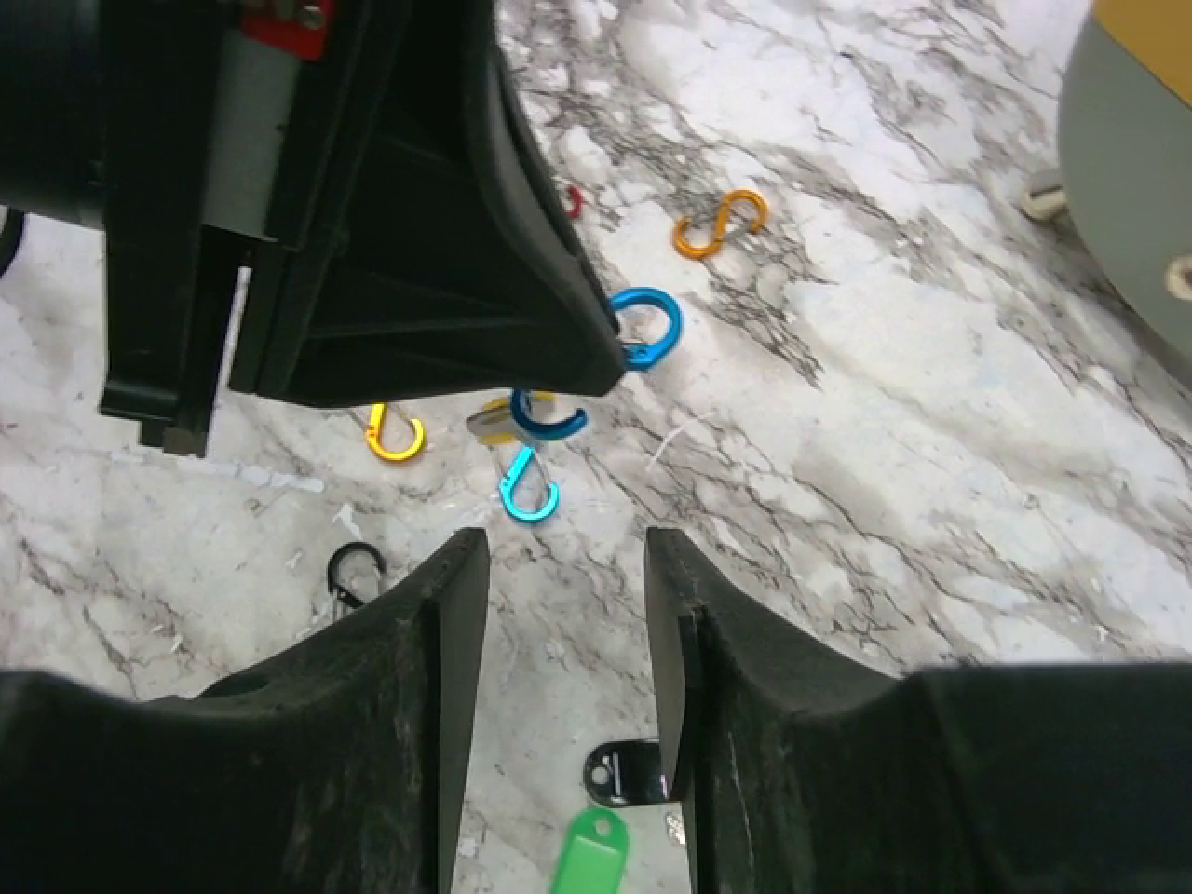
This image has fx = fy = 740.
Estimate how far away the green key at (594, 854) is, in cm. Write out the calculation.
Actual size: about 2.3 cm
Edges: (563, 847), (627, 862)
Size in the image = sqrt((627 - 563)^2 + (862 - 847)^2) = 66 px
Depth = focal length * actual size / size in the image = 740 * 2.3 / 66 = 25.8 cm
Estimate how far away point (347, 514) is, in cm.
29.7
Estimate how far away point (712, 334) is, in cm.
33.7
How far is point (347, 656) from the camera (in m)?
0.083
